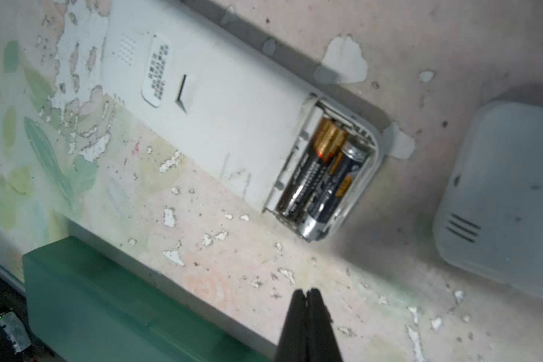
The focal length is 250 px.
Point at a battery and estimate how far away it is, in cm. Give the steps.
Location: (331, 136)
Opposite edges: (285, 217), (336, 125)
Apparent span = sqrt((336 - 285)^2 + (217 - 125)^2) = 105 px
True span ≈ 4.2 cm
Distance = focal length * true span / apparent span = 250 * 4.2 / 105 = 10.0 cm
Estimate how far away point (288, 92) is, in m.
0.092
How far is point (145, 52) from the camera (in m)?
0.109
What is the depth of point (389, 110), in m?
0.096
